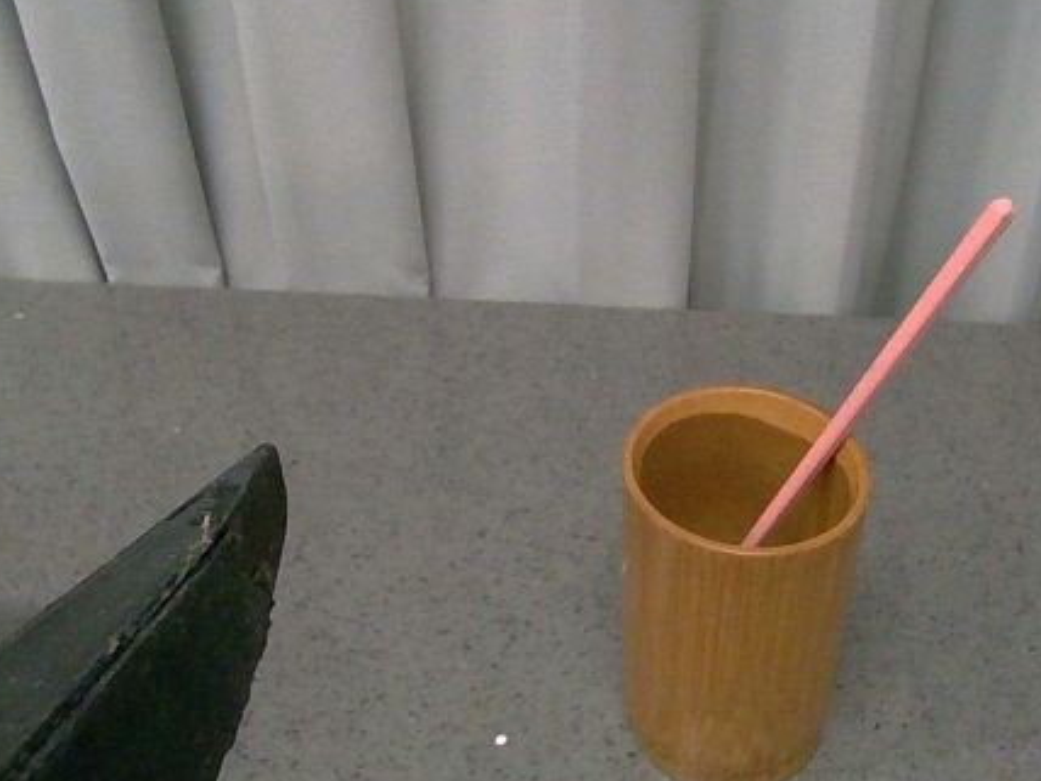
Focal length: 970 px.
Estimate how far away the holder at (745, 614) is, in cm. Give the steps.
Real size ≈ 7.5 cm
Edge pixels: (626, 590), (852, 590)
Size in the image = 852 − 626 = 226 px
Depth = focal length × real size ÷ size in the image = 970 × 7.5 ÷ 226 = 32.2 cm
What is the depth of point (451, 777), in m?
0.36
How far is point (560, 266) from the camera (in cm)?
63.1
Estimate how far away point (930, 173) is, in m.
0.63
